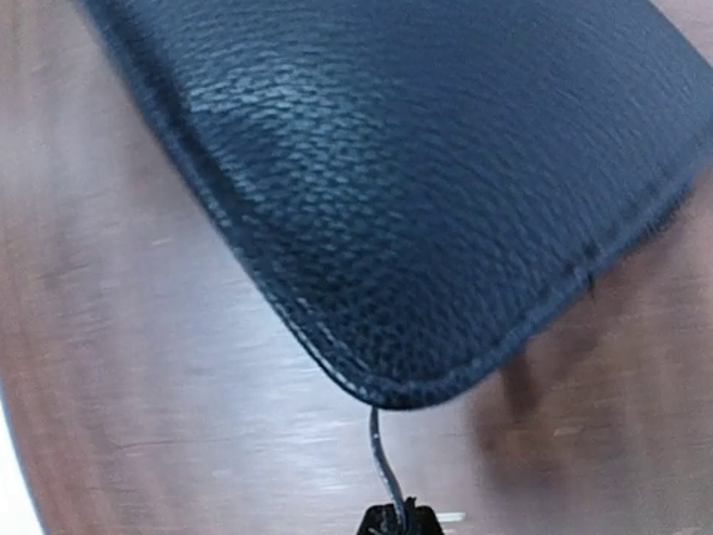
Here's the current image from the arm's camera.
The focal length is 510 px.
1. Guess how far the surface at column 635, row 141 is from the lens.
7.8 cm
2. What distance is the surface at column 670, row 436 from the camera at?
10.7 cm
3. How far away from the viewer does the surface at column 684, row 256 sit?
10.4 cm
